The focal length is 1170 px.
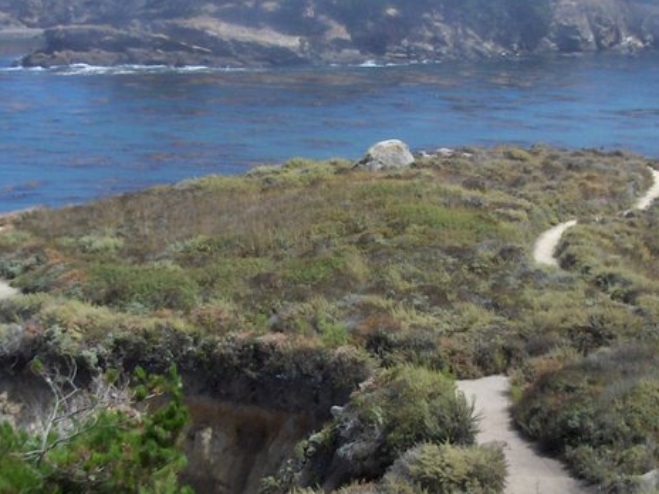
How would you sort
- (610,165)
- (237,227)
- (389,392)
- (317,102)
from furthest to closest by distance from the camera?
1. (317,102)
2. (610,165)
3. (237,227)
4. (389,392)

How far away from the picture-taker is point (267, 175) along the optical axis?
1315 inches

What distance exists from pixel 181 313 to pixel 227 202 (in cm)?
948

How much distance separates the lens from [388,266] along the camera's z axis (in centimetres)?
2084

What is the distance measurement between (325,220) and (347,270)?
4.12 m

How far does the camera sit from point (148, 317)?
733 inches

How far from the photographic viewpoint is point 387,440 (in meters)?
13.0

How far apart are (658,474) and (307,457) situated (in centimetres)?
504

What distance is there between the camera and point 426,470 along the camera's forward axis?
36.7ft

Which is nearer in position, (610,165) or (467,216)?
(467,216)

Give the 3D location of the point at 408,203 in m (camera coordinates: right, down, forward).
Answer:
(1.73, -0.95, 25.72)

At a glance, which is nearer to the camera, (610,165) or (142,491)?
(142,491)

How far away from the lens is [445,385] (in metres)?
13.7

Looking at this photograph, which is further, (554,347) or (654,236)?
(654,236)

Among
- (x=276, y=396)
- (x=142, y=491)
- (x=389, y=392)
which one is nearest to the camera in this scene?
(x=142, y=491)

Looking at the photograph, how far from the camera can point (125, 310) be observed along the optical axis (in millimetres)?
19397

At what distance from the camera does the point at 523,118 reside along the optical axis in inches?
2498

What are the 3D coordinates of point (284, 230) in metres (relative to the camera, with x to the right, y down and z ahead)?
(-0.91, -0.33, 23.70)

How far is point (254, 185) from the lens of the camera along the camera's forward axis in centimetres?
3118

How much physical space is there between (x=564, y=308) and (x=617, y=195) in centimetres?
1337

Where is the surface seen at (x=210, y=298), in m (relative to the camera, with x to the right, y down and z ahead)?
(-1.97, 0.86, 19.41)

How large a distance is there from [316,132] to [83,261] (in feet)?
114

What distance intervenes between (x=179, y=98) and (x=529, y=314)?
56861 millimetres
